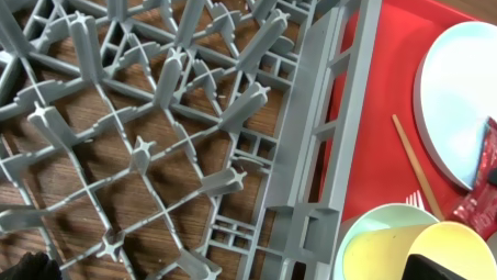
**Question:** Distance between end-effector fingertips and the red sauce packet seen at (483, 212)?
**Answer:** 35.4 cm

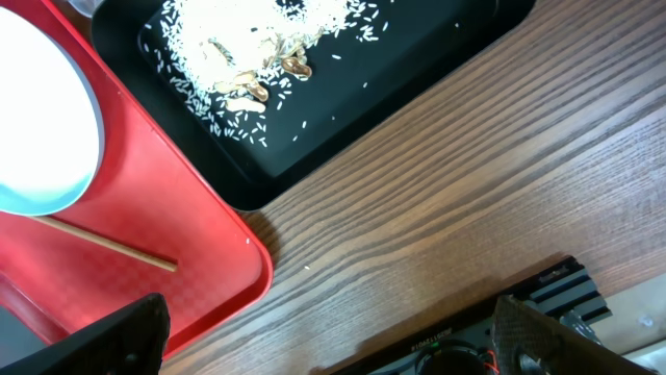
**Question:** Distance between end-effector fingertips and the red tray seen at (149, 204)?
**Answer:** 29.6 cm

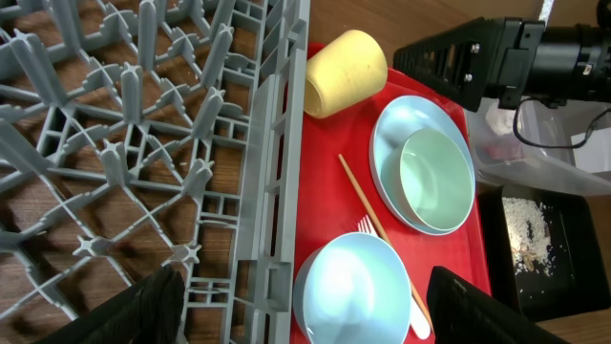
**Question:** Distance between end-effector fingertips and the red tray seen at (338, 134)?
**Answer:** 28.6 cm

